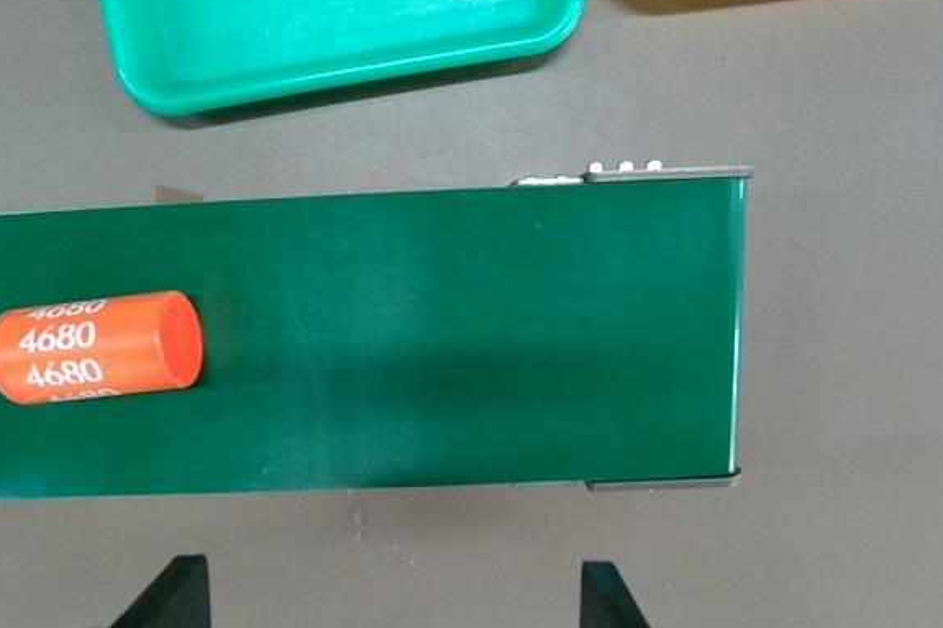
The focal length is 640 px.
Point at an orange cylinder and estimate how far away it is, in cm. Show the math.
Position in the image: (95, 346)
Opposite edges: (89, 303), (100, 395)
Apparent size = sqrt((100 - 89)^2 + (395 - 303)^2) = 93 px
Actual size ≈ 4.3 cm
Distance from the camera = focal length * actual size / apparent size = 640 * 4.3 / 93 = 29.6 cm
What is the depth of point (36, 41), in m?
0.359
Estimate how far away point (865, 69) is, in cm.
35.0
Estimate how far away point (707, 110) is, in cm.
35.6
